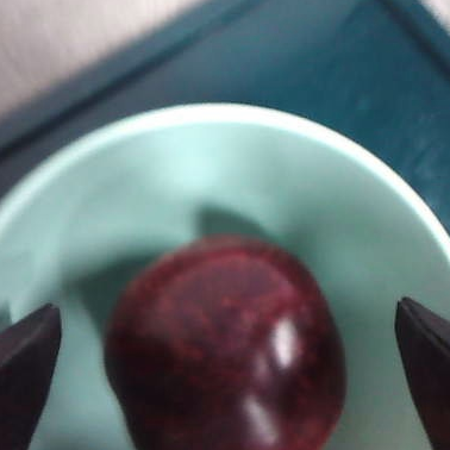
In the wrist camera image, what side-to-side and up-down translation aligns the tool tip with the plum? -> left 0.001 m, then down 0.003 m
